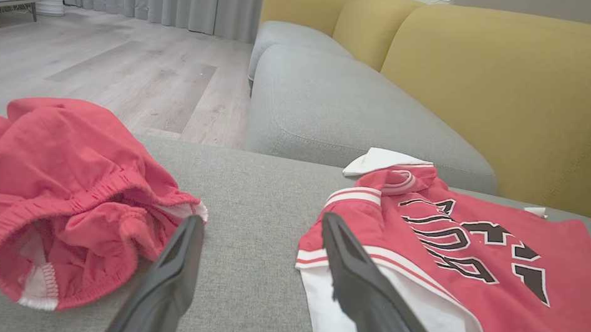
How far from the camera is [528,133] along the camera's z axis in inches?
29.63

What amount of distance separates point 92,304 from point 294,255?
0.153 meters

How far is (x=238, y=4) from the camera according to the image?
339.4cm

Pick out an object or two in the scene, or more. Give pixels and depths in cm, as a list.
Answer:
- yellow backrest (517,84): 82.3 cm

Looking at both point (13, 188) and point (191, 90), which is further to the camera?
point (191, 90)

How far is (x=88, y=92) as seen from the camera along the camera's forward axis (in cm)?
135.5

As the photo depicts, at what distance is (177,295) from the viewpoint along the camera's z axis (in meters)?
0.072

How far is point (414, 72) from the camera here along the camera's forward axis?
4.373 feet

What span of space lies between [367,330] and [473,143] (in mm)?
958

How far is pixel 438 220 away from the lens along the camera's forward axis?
0.338 meters

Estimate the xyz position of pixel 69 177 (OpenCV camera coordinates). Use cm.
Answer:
(-15.2, 0.7, 18.9)

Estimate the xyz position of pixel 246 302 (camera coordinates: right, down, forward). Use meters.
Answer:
(-0.034, 0.096, 0.204)

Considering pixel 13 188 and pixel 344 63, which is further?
pixel 344 63

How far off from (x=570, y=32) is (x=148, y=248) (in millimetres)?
985

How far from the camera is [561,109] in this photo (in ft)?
2.281

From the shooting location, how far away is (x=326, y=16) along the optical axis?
106.24 inches

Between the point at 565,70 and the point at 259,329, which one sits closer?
the point at 259,329

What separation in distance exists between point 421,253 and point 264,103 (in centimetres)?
62.1
